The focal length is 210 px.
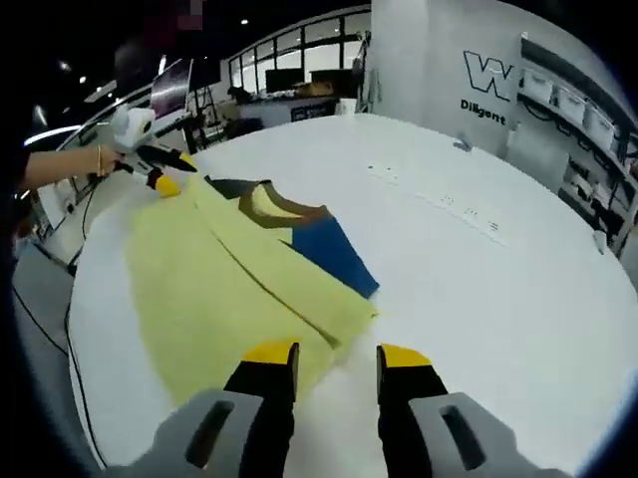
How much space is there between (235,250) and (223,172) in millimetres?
250

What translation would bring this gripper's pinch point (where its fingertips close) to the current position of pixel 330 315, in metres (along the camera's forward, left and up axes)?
(0.020, 0.011, 0.007)

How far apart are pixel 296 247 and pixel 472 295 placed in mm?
178

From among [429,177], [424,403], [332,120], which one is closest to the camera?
[424,403]

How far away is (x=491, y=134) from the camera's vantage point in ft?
4.930

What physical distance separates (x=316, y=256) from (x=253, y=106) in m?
2.734

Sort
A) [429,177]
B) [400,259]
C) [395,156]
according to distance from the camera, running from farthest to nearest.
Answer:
[395,156] > [429,177] > [400,259]

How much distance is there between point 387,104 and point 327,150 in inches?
89.11

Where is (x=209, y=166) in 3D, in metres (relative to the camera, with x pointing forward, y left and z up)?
(0.394, 0.271, 0.185)

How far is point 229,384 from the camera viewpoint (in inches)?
2.45

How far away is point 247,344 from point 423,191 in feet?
1.014

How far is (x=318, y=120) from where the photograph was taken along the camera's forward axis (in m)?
0.689

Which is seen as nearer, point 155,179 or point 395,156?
point 155,179

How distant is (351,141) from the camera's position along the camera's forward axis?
0.474 meters

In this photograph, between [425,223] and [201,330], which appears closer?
[201,330]

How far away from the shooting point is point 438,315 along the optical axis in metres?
0.154

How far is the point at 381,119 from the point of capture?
29.68 inches

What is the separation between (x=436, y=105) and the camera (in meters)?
1.757

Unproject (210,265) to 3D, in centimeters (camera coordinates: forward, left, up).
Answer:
(18.3, 11.7, -1.6)

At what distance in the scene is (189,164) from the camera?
30.6 centimetres

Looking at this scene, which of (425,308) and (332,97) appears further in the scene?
(332,97)

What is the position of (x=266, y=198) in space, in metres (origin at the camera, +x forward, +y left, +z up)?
(0.267, 0.084, 0.067)

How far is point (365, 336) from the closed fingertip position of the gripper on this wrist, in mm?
25

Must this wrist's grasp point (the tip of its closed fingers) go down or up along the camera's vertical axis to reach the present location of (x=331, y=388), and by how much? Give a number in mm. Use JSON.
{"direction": "down", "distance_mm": 36}

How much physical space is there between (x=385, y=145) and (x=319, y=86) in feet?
6.400

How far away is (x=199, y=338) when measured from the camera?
13.2 centimetres

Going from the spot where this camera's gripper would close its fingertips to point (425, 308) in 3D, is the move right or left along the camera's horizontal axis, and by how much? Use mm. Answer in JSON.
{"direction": "right", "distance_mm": 69}
